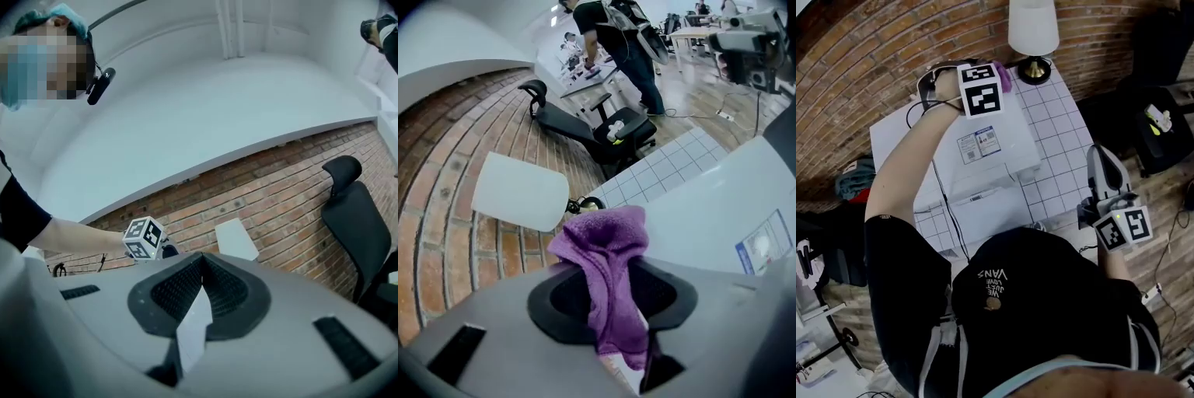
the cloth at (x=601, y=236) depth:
9.8 centimetres
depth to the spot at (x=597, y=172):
117.2 centimetres
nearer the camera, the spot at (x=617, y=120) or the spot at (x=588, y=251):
the spot at (x=588, y=251)
